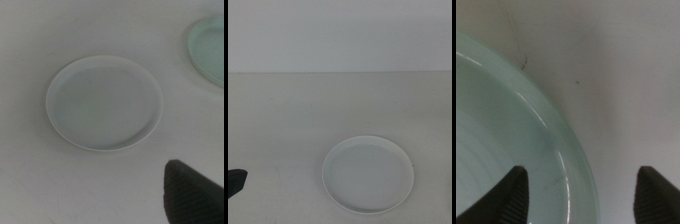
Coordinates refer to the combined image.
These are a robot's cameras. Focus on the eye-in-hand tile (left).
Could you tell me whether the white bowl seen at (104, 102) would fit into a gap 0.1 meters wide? nope
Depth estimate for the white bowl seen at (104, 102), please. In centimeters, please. about 46.9 centimeters
